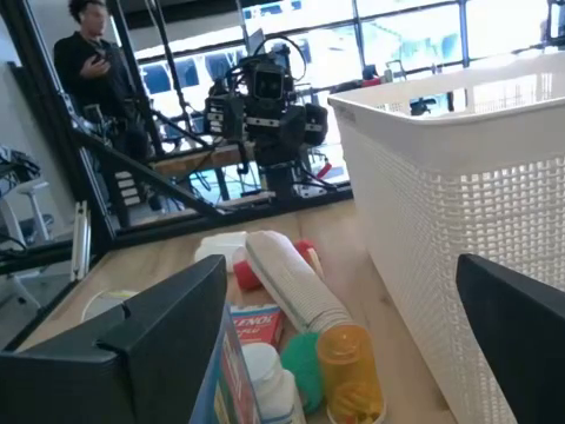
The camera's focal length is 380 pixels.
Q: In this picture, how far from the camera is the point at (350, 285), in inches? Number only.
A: 17.9
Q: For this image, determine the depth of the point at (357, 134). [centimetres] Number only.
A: 33.1
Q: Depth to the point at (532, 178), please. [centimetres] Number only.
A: 16.1
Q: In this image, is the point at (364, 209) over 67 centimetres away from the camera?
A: No
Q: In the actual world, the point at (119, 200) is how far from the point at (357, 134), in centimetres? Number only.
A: 60.8
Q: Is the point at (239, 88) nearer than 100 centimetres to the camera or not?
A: Yes
